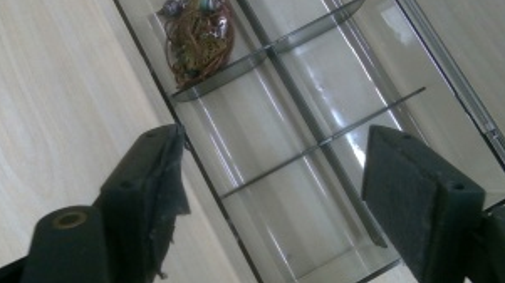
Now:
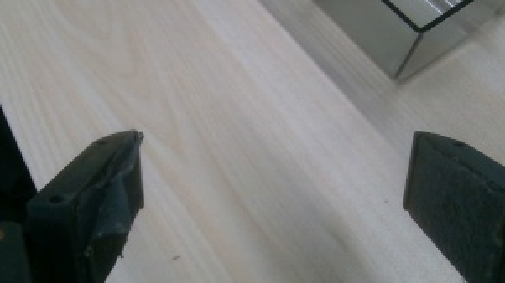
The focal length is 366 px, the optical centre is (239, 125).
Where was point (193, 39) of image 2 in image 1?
hidden
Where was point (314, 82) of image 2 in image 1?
[221, 272]
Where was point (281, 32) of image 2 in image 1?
[202, 217]
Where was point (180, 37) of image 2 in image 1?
hidden
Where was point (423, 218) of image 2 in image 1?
on the gripper
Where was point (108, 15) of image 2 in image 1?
[50, 171]
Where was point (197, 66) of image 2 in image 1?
hidden
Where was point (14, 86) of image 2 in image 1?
out of view
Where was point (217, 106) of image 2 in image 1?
hidden
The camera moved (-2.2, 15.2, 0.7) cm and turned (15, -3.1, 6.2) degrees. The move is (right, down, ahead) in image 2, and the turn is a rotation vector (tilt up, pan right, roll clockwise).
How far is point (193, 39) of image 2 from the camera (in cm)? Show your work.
Match in image 1: hidden, so can't triangulate
Depth ≈ 18.4 cm
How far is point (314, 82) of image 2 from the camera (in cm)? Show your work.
Match in image 1: (221, 272)
Lens distortion: small
Corrected for the turn = (221, 272) rotated by (-15, 3.1, -6.2) degrees = (264, 400)
Disparity in y = 400 - 82 = 318 px
Pixels from centre = 400 - 125 = 275 px
Depth = (focal length × move down - pixels from centre × move ahead) / disparity = (366 × 15.2 - 275 × 0.7) / 318 = (5563.2 - 192.5) / 318 = 5370.7 / 318 = 16.9 cm
